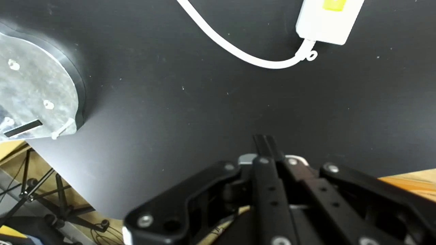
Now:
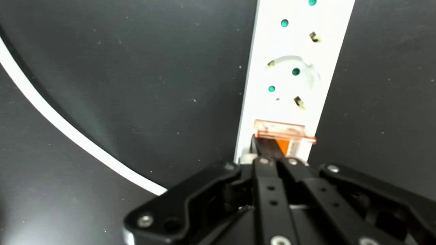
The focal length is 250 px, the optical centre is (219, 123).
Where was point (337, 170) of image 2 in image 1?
on the gripper
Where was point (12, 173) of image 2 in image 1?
[118, 34]
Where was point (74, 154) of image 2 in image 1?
[170, 17]
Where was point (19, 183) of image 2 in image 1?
[122, 43]
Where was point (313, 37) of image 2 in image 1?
out of view
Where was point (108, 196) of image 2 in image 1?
[191, 56]
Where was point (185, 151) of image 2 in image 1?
[259, 16]
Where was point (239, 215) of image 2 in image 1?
on the gripper
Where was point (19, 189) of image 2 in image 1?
[121, 49]
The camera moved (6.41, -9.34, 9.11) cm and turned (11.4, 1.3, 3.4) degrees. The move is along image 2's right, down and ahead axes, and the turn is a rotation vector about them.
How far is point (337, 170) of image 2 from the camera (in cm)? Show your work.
In image 1: it moves with the camera, so can't triangulate
Estimated depth ≈ 11.8 cm
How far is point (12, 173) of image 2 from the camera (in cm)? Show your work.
In image 1: (118, 34)
Lens distortion: small
Corrected for the turn = (118, 34) rotated by (-11.4, -1.3, -3.4) degrees = (113, 92)
Disparity in x = 113 − 12 = 101 px
Pixels from centre = 113 − 219 = -106 px
Depth = (focal length × move right − pixels from centre × move ahead) ÷ disparity = (250 × 6.41 − (-106) × 9.11) ÷ 101 = (1602.5 − (-965.66)) ÷ 101 = 2568.16 ÷ 101 = 25.4 cm
